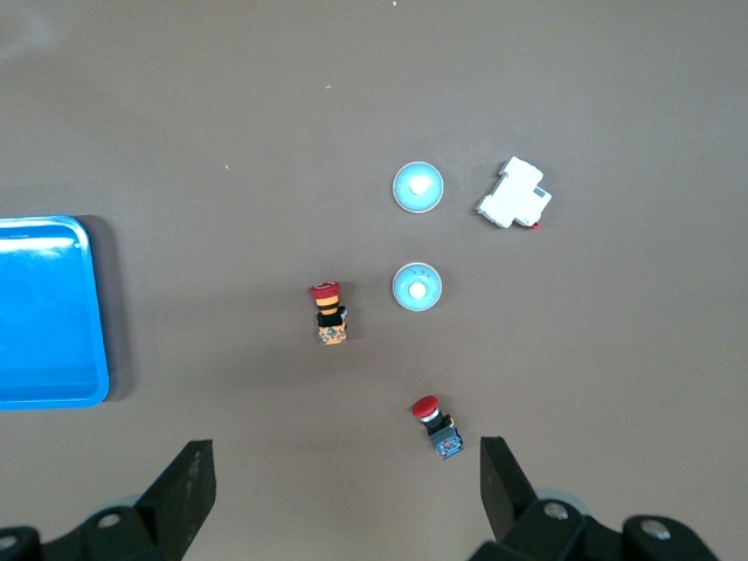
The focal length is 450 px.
To bring the fingertips to the white plastic block, the gripper must move 185 mm right, 112 mm up and 393 mm forward.
